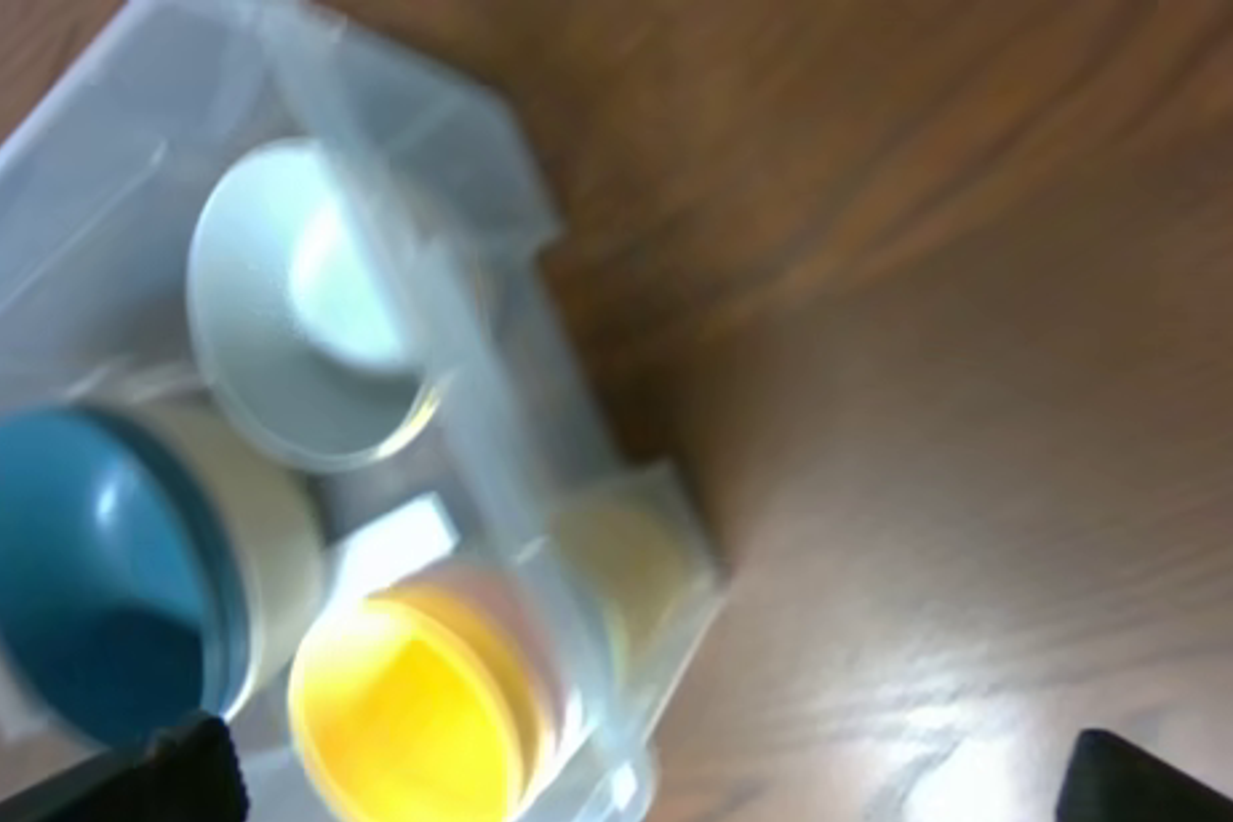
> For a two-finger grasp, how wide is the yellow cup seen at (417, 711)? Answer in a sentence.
A grasp on the yellow cup seen at (417, 711) requires a jaw opening of about 0.078 m.
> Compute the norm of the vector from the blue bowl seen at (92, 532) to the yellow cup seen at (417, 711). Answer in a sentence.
The estimated distance from the yellow cup seen at (417, 711) to the blue bowl seen at (92, 532) is 0.280 m.
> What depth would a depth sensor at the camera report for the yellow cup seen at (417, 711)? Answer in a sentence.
The yellow cup seen at (417, 711) appears at a camera distance of 0.263 m.
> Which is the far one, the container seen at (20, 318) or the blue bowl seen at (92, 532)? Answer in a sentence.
For the container seen at (20, 318) versus the blue bowl seen at (92, 532), the deeper object is the blue bowl.
